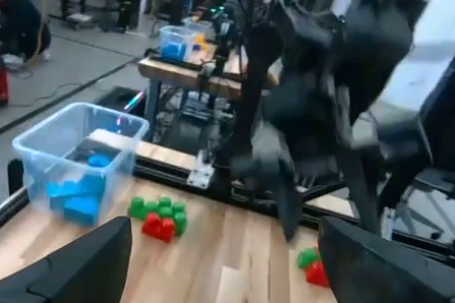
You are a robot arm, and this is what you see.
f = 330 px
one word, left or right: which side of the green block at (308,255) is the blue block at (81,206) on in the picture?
left
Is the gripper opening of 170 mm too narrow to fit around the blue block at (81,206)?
no
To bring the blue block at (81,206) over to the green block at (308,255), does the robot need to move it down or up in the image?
down
